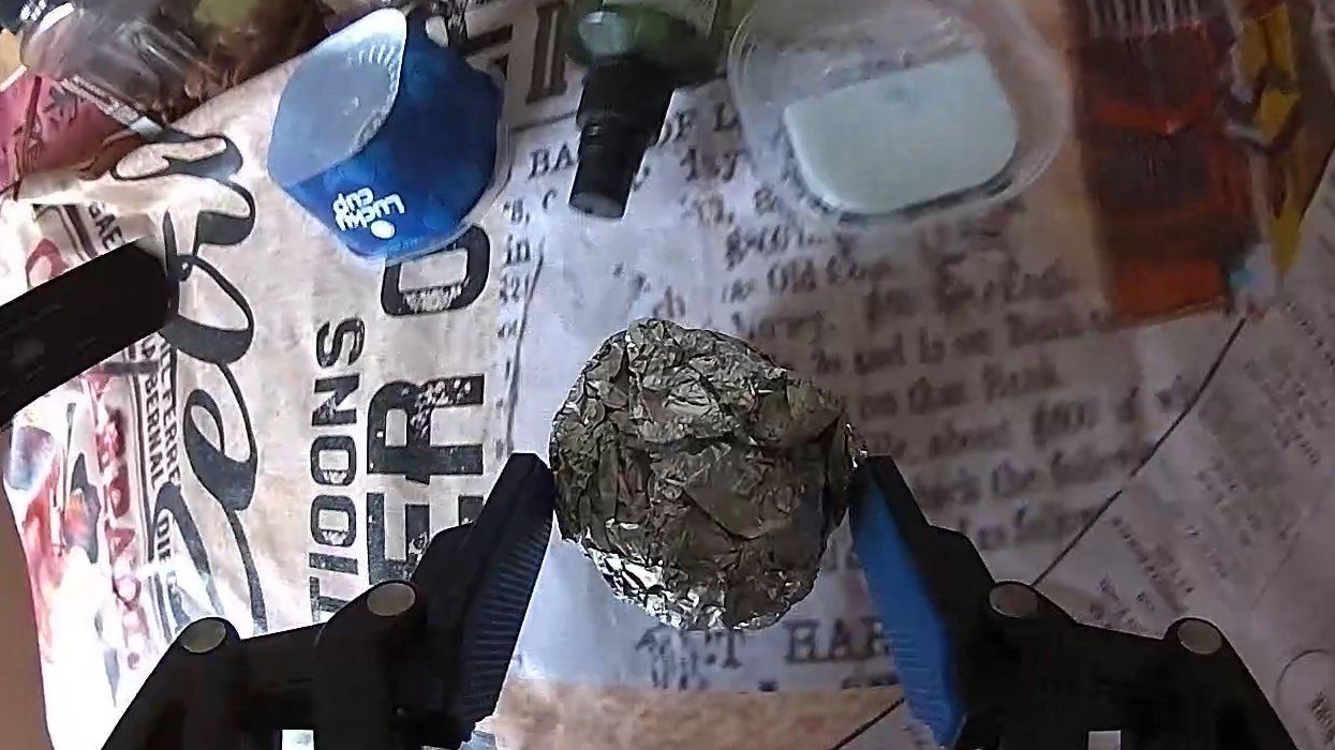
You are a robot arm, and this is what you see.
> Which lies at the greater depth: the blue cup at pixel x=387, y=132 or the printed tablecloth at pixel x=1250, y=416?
The blue cup
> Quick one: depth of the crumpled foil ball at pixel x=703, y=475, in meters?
About 0.106m
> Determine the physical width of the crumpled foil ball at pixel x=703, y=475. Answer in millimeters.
About 55mm
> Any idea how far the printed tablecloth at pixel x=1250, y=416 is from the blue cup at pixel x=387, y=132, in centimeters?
About 21.8cm
